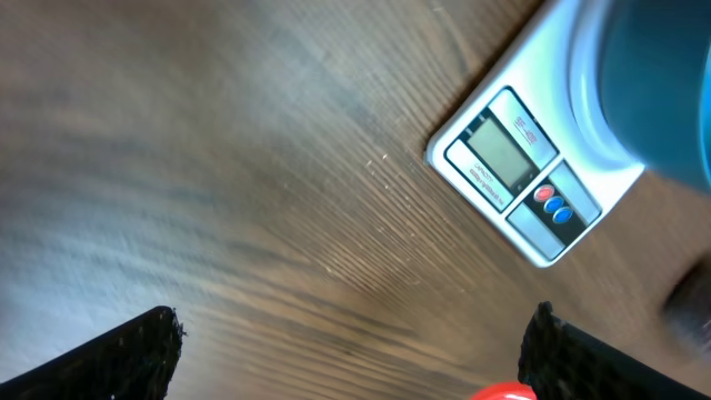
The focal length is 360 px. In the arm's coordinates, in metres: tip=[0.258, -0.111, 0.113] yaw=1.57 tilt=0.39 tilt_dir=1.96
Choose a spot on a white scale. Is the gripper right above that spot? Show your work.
White scale: pixel (527, 151)
Going straight down, the gripper lands at: (277, 196)
Gap right in the picture ≈ 0.154 m
Gap up in the picture ≈ 0.023 m
Picture right, in the arm's axes = (cos(yaw), sin(yaw)) = (cos(1.57), sin(1.57)) = (0.001, 1.000)
Picture up, in the arm's axes = (-sin(yaw), cos(yaw)) = (-1.000, 0.001)
Move = gap right * picture right + gap up * picture up = 0.154 * (0.001, 1.000) + 0.023 * (-1.000, 0.001) = (-0.023, 0.154) m
Goal = tip + move = (0.258, -0.111) + (-0.023, 0.154) = (0.235, 0.043) m
Distance to move = sqrt((-0.023)^2 + 0.154^2) = 0.156 m
Lined up (within 0.02 m)? 0.156 >= 0.02, so no
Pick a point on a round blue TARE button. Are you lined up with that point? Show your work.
Round blue TARE button: pixel (563, 215)
Going straight down, the gripper lands at: (277, 196)
Gap right in the picture ≈ 0.200 m
Gap up in the picture ≈ -0.026 m
Picture right, in the arm's axes = (cos(yaw), sin(yaw)) = (cos(1.57), sin(1.57)) = (0.001, 1.000)
Picture up, in the arm's axes = (-sin(yaw), cos(yaw)) = (-1.000, 0.001)
Move = gap right * picture right + gap up * picture up = 0.200 * (0.001, 1.000) + (-0.026) * (-1.000, 0.001) = (0.026, 0.200) m
Goal = tip + move = (0.258, -0.111) + (0.026, 0.200) = (0.284, 0.089) m
Distance to move = sqrt(0.026^2 + 0.200^2) = 0.202 m
Lined up (within 0.02 m)? 0.202 >= 0.02, so no
